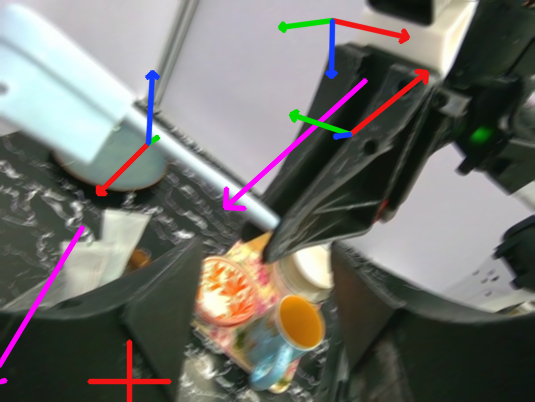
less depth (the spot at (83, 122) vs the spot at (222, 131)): the spot at (83, 122)
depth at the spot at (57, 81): 3 in
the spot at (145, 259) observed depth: 18 in
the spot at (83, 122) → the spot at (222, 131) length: 33 in
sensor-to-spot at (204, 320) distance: 19 in
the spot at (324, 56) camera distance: 28 in
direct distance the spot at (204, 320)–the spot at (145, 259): 5 in
